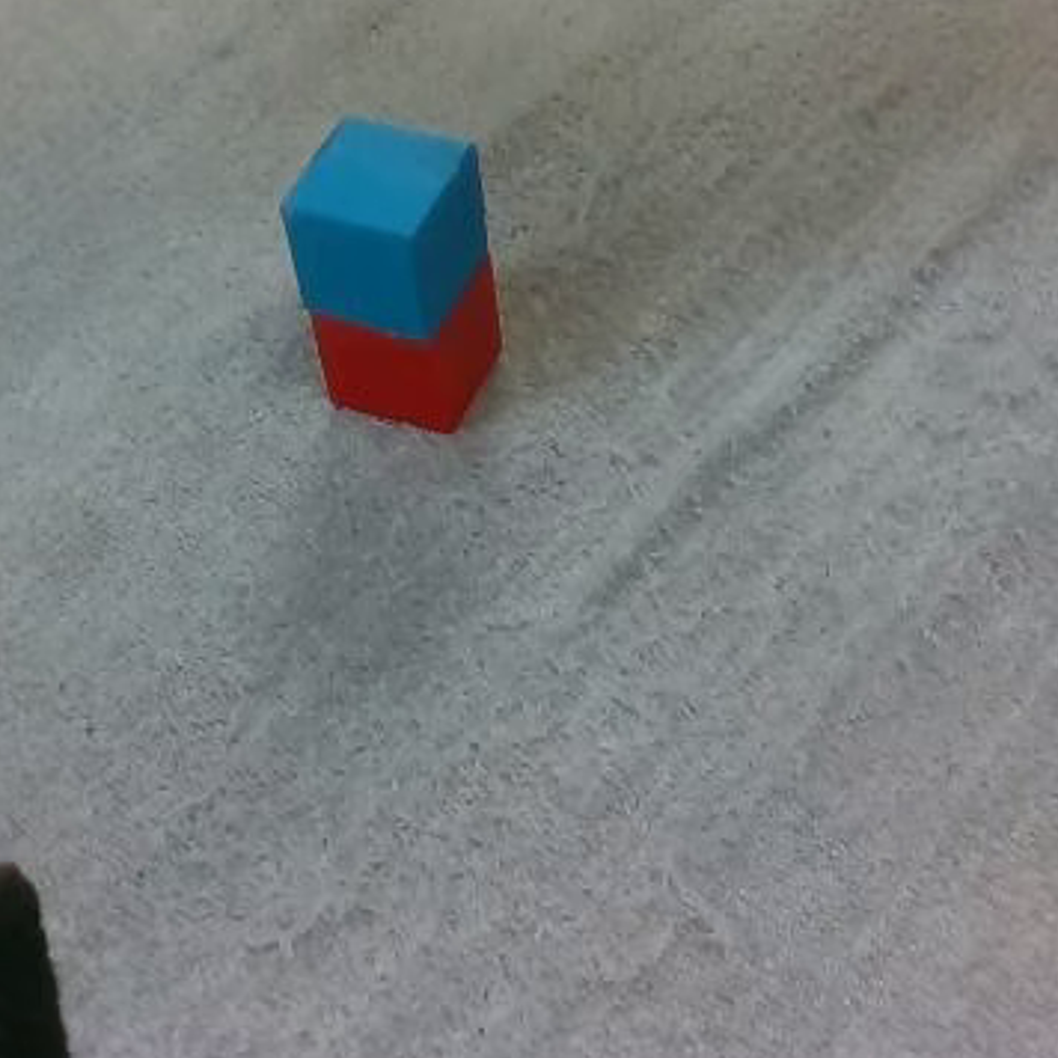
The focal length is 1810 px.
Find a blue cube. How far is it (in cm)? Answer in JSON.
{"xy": [384, 224], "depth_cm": 46.6}
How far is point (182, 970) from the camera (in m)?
0.419
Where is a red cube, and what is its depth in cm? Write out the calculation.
Location: (411, 349)
Edge pixels: (327, 391), (501, 339)
Apparent size = sqrt((501 - 327)**2 + (391 - 339)**2) = 182 px
Real size ~ 5.3 cm
Depth = focal length * real size / apparent size = 1810 * 5.3 / 182 = 52.7 cm
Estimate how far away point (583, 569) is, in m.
0.486
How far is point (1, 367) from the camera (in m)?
0.555
